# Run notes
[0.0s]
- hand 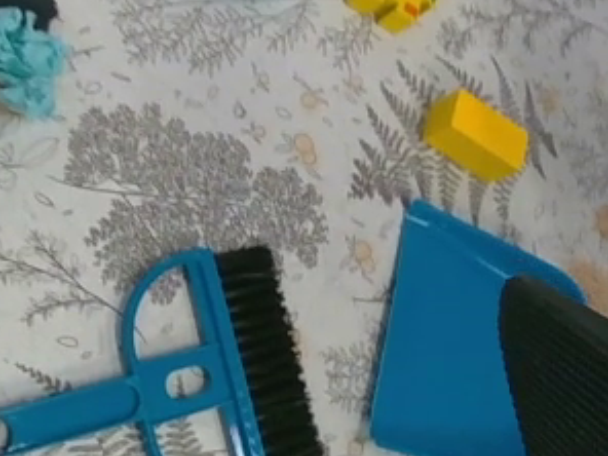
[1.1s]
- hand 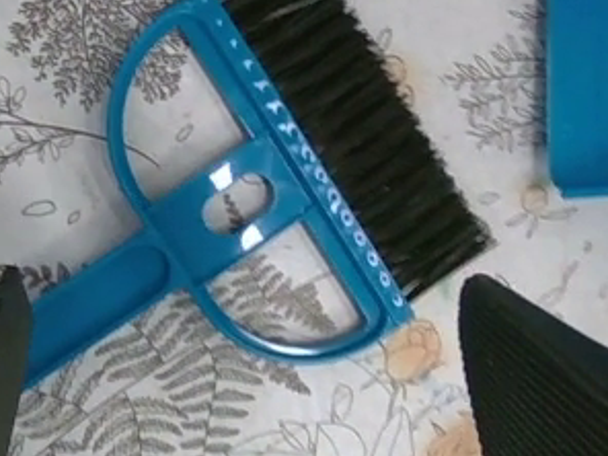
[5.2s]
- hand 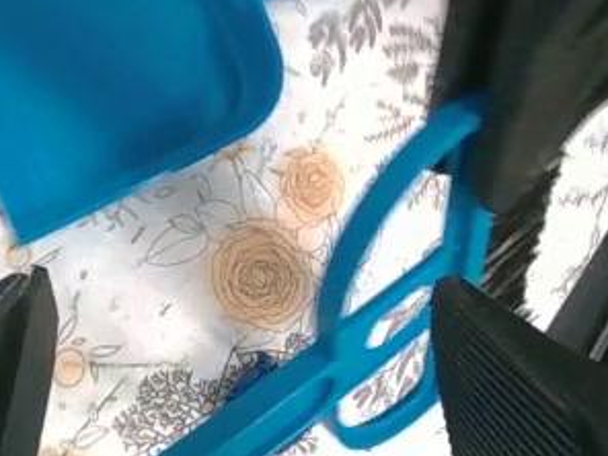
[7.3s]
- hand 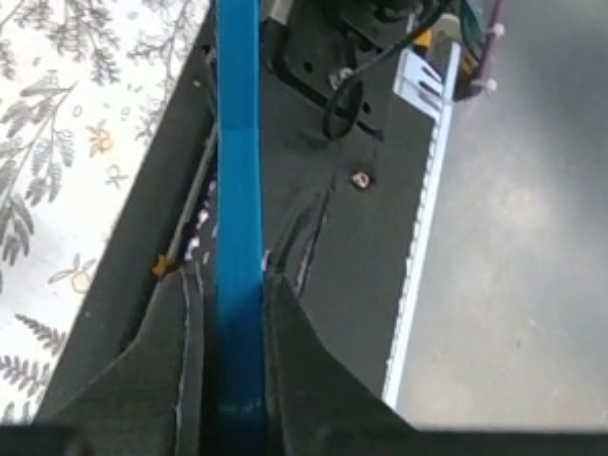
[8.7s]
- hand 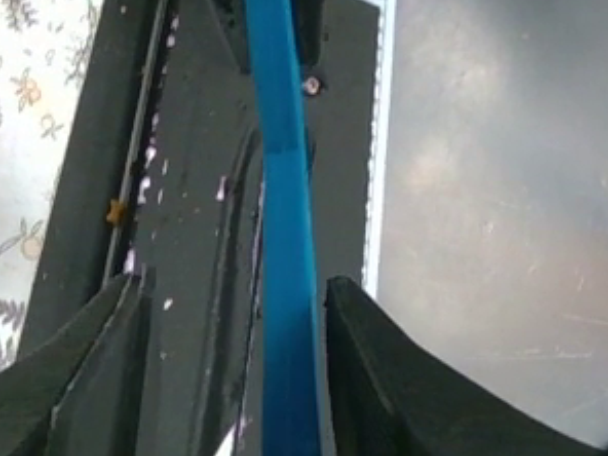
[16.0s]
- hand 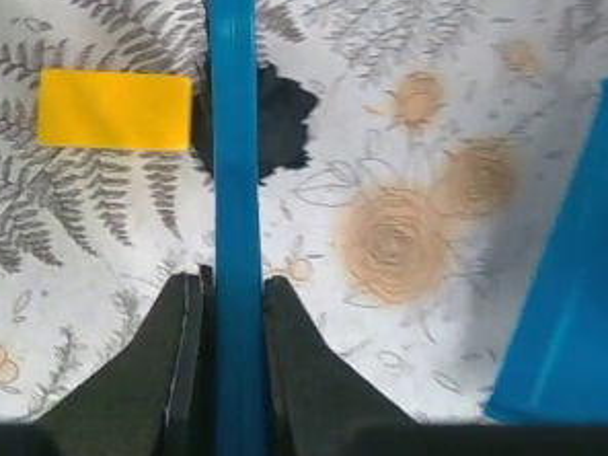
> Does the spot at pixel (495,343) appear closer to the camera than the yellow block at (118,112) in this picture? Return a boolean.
False
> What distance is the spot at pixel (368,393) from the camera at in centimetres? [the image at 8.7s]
9.4 centimetres
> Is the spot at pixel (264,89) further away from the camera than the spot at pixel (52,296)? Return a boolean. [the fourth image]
True
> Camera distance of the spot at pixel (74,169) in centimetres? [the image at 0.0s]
37.3 centimetres
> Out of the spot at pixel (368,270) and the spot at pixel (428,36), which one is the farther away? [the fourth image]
The spot at pixel (428,36)
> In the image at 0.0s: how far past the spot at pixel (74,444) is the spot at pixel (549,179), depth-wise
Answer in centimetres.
17.7 centimetres
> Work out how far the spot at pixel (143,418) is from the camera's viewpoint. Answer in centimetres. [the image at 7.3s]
8.5 centimetres
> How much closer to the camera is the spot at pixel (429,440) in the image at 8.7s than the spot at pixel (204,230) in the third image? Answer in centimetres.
25.0 centimetres
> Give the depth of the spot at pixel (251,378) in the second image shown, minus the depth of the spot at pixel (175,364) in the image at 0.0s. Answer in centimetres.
-12.1 centimetres
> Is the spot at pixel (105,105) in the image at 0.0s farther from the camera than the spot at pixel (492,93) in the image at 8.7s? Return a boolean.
False
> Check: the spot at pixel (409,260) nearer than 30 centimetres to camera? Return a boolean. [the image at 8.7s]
False
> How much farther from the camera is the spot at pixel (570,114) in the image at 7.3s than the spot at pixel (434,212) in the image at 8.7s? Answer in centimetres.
13.3 centimetres
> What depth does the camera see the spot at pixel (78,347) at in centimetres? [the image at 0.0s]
35.7 centimetres
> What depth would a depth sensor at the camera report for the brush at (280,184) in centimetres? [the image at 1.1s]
24.2 centimetres
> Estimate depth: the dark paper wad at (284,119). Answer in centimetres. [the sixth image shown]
30.9 centimetres
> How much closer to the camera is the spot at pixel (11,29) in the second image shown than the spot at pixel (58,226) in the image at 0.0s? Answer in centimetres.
13.9 centimetres
